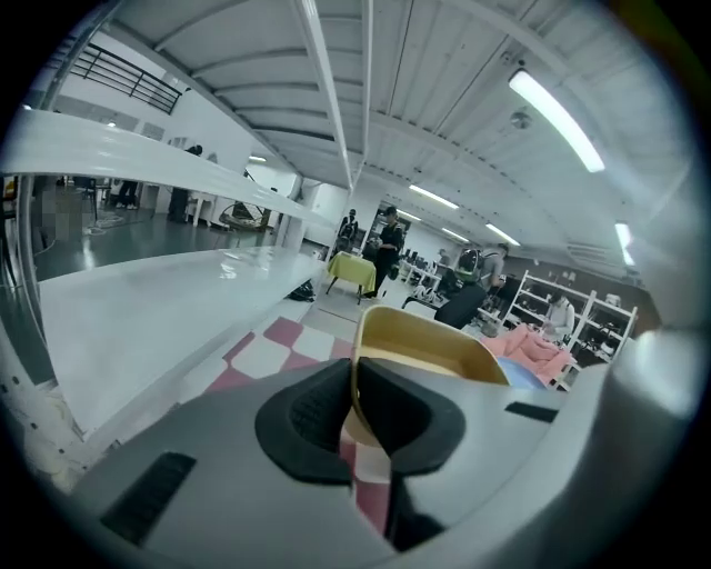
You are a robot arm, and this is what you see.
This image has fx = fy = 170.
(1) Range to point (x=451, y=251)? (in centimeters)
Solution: 515.9
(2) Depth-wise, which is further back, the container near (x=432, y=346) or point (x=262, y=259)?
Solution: point (x=262, y=259)
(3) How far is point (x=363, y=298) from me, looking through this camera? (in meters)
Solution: 2.933
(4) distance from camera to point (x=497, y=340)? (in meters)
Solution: 1.223
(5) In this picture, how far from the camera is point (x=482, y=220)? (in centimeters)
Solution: 386.5
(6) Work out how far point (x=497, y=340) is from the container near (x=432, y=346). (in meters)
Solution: 1.726
